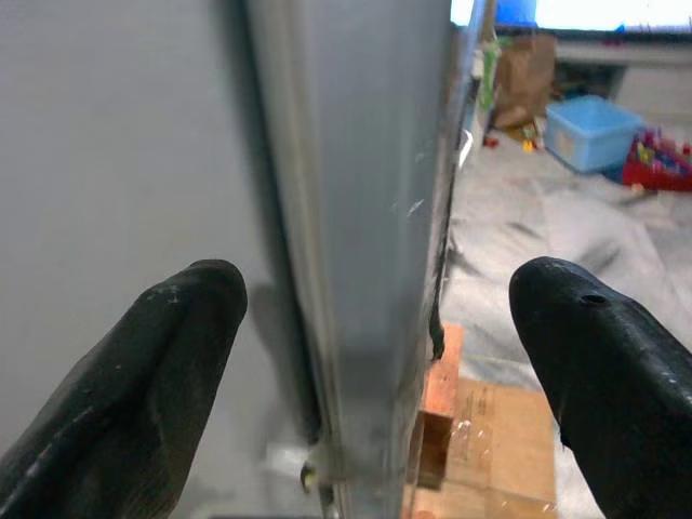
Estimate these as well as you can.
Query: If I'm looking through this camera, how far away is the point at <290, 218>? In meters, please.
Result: 0.107 m
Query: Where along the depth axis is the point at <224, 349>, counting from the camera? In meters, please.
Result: 0.092 m
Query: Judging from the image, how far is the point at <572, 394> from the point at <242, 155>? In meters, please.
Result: 0.083 m
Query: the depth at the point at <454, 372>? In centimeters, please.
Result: 83.8 cm
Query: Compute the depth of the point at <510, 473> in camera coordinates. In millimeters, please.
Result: 873 mm
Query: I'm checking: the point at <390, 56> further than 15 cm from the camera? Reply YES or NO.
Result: NO
